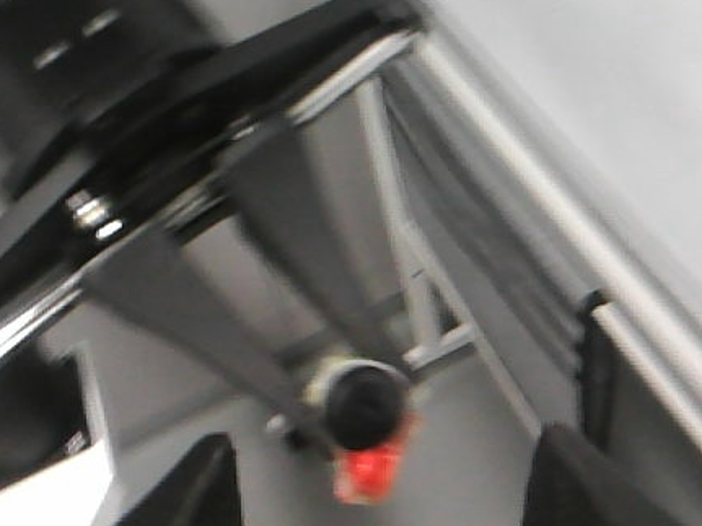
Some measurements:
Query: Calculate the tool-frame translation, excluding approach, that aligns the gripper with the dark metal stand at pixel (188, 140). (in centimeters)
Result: left: 4.7 cm; up: 3.4 cm
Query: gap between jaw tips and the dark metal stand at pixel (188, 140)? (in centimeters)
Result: 10.5 cm
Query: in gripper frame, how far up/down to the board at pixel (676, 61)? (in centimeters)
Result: up: 3.7 cm
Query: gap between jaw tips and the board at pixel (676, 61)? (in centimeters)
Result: 25.7 cm
